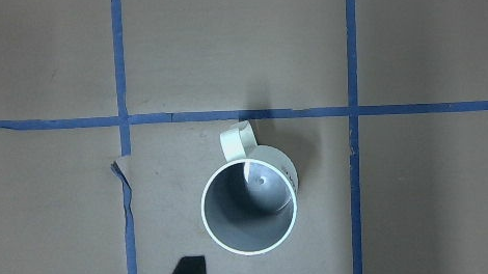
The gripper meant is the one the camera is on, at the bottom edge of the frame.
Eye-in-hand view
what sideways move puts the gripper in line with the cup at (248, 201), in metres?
That's 0.082 m left.
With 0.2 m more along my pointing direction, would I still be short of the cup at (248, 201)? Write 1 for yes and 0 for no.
1
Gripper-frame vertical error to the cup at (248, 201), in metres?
It's 0.093 m down in the gripper's frame.
